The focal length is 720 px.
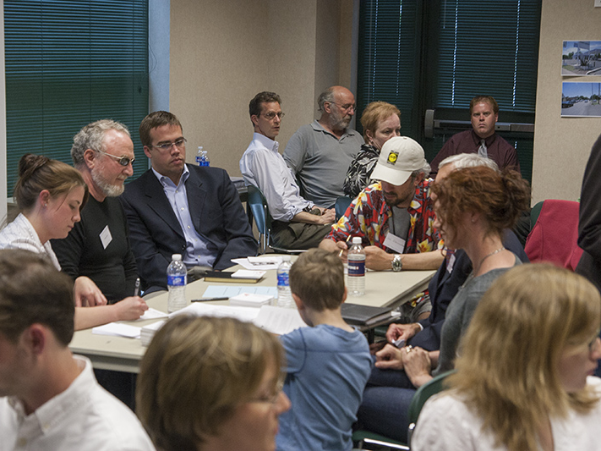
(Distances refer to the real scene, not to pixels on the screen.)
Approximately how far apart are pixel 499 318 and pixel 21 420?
0.92m

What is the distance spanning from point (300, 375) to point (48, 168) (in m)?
1.37

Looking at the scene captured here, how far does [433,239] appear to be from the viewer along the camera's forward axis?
12.4ft

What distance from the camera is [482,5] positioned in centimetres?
768

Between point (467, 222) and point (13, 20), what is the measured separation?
3825 mm

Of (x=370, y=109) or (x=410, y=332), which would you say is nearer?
(x=410, y=332)

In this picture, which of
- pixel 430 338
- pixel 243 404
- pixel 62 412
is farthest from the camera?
pixel 430 338

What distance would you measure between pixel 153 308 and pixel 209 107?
410 centimetres

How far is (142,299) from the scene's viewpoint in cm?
281

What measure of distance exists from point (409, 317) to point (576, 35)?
14.4ft

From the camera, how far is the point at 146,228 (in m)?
4.14

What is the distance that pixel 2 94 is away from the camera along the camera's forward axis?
423cm

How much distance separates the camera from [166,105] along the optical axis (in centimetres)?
632

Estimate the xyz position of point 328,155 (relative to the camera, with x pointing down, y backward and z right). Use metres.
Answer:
(-0.62, -6.35, 0.24)

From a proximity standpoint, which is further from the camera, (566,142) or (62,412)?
(566,142)

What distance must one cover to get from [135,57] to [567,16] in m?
3.99

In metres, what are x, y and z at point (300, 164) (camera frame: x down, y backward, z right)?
(-0.53, -6.35, 0.00)

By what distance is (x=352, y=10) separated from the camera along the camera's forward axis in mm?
8044

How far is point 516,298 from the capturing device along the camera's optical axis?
1.39 meters

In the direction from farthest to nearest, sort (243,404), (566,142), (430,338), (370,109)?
(566,142), (370,109), (430,338), (243,404)

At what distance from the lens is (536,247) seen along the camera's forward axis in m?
3.72

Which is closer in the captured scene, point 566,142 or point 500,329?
point 500,329

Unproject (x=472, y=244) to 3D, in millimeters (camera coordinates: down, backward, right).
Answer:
(65, -2445, 577)
